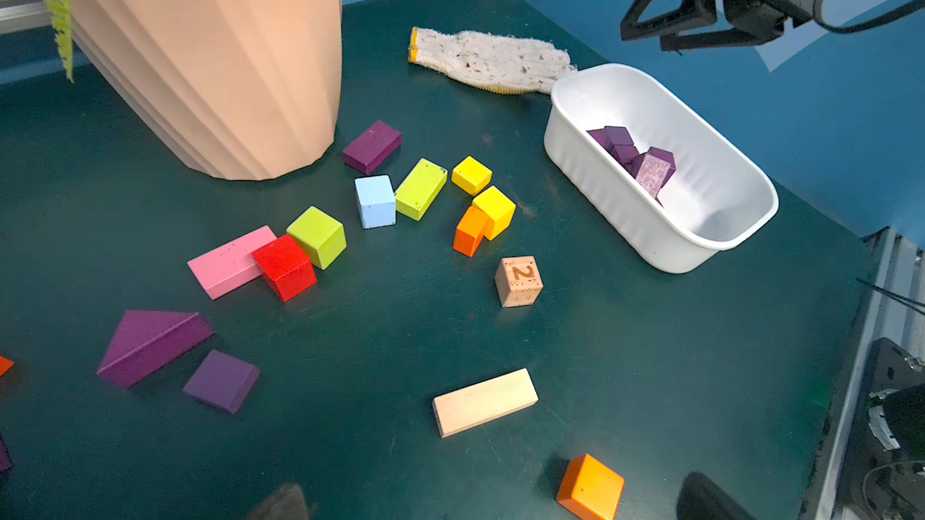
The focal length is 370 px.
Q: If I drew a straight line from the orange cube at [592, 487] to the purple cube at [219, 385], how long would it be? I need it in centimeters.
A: They're about 24.4 cm apart.
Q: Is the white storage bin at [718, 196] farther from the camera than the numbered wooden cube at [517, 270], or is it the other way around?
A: That would be the white storage bin.
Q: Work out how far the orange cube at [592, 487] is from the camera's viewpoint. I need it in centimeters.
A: I'd estimate 24.1 cm.
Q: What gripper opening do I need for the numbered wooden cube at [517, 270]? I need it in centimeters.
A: I'd estimate 3.7 cm.
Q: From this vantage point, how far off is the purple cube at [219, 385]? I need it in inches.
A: 9.3 in.
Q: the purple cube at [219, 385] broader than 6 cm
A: nope
